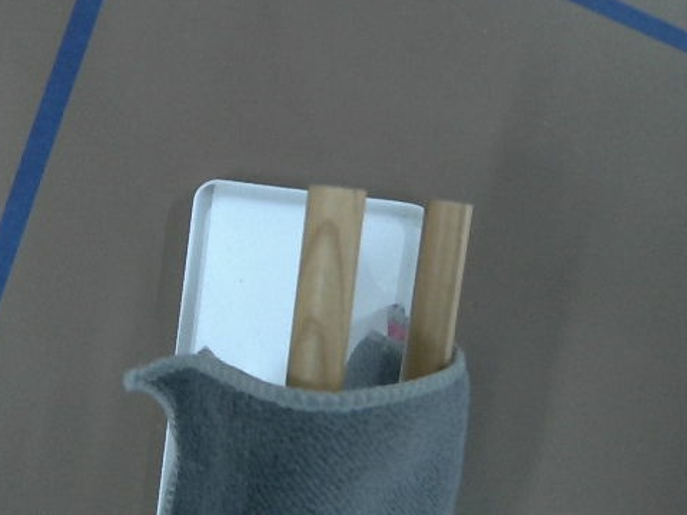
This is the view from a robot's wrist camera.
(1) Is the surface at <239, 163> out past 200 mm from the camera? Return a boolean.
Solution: True
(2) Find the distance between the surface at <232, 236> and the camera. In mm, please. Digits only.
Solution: 288
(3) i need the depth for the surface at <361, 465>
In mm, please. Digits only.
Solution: 165
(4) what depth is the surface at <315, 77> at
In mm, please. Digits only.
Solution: 291
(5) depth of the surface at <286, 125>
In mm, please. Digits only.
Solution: 290
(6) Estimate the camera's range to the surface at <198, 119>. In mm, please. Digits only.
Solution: 282
